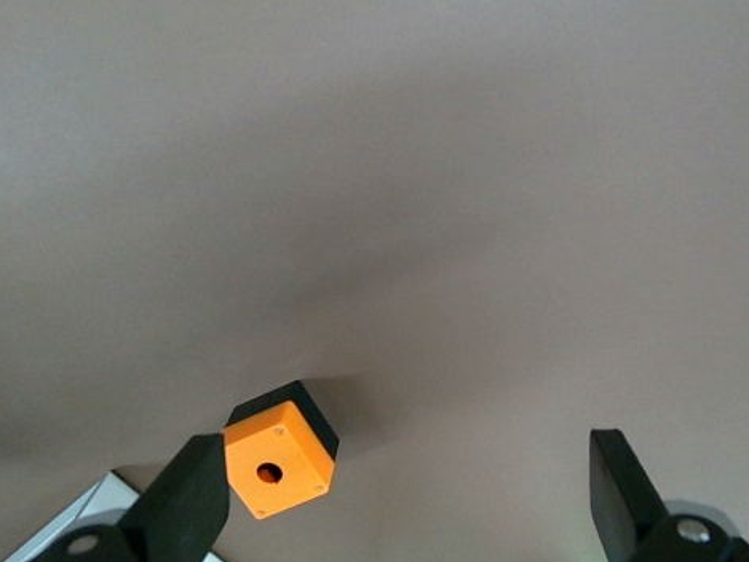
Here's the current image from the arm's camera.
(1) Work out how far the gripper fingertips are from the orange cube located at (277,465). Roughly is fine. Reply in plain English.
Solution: From the fingertips, the distance to the orange cube located at (277,465) comes to 394 millimetres.
